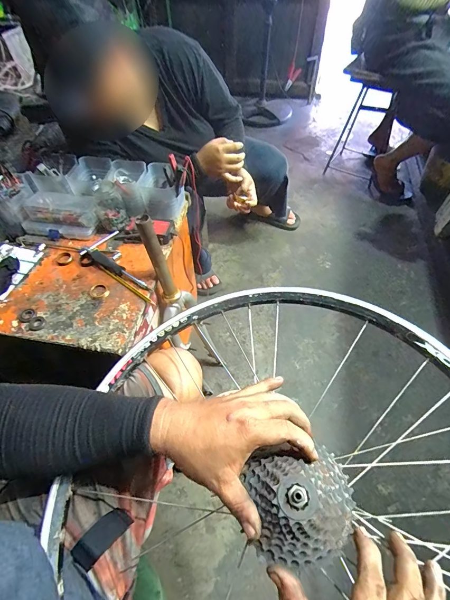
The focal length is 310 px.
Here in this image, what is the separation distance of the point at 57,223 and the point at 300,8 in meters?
1.999

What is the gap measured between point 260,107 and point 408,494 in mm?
2231

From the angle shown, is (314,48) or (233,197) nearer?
(233,197)

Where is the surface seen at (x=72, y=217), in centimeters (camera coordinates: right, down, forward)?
(-35.1, -19.0, 72.4)

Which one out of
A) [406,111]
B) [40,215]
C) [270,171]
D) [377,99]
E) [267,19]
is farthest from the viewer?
[267,19]

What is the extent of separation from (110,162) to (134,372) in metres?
0.566

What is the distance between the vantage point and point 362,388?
101.1 cm

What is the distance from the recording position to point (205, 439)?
0.324 metres

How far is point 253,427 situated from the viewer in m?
0.326

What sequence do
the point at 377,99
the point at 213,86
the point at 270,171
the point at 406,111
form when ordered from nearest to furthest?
1. the point at 213,86
2. the point at 270,171
3. the point at 406,111
4. the point at 377,99

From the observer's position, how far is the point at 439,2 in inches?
42.84

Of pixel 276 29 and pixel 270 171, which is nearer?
pixel 270 171

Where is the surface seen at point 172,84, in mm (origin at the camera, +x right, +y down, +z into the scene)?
(-129, -530, 774)

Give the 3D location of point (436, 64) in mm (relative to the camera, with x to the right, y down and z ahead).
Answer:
(740, -823, 1101)

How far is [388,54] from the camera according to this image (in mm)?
1246

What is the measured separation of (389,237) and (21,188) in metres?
1.431

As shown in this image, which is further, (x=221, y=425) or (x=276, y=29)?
(x=276, y=29)

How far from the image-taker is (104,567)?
1.293 ft

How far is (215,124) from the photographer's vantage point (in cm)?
89.4

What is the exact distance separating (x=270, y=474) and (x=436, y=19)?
5.041 ft

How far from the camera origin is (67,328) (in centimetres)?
59.6

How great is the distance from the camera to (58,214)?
726mm

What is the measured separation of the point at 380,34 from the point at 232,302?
1.353 m
